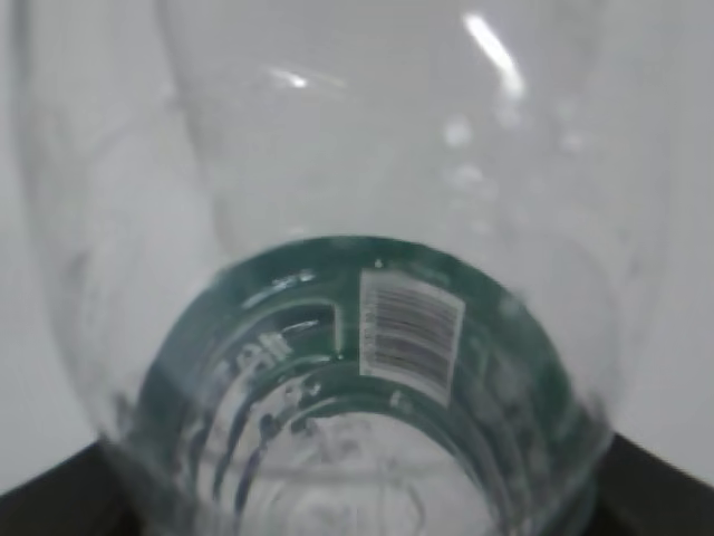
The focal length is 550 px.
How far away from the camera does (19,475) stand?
257mm

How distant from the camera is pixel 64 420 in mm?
291

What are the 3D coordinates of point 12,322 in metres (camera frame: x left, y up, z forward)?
(0.183, -0.039, 0.291)

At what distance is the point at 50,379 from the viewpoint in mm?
296

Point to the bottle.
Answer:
(378,168)

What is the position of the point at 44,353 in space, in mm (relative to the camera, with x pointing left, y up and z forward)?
(171, -57, 299)

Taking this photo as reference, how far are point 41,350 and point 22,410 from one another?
1.42 inches

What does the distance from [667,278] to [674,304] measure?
0.01 meters

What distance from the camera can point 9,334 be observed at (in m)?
0.29

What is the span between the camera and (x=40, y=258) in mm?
313

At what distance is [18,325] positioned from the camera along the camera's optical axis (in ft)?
0.96

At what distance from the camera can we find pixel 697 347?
0.992 feet

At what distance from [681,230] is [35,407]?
1.185ft

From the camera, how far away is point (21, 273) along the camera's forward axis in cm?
30.8
